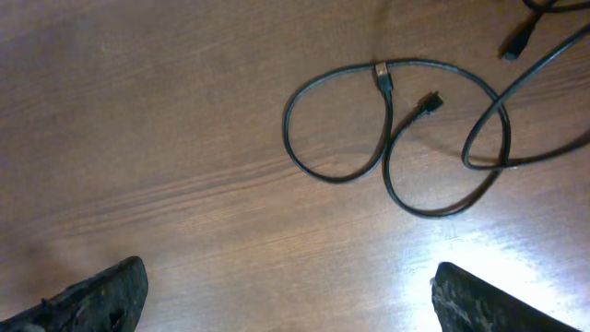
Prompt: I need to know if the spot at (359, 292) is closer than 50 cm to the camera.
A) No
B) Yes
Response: B

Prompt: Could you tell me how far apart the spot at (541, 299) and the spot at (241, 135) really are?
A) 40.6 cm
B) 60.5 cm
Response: A

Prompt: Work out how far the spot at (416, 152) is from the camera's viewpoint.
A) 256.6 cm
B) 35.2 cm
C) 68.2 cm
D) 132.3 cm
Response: B

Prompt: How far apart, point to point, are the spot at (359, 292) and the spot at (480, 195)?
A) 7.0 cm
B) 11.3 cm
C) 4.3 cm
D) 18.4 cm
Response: D

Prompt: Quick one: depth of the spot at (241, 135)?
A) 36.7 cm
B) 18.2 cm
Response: A

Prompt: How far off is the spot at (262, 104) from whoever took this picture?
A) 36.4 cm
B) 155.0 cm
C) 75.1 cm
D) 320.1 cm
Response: A

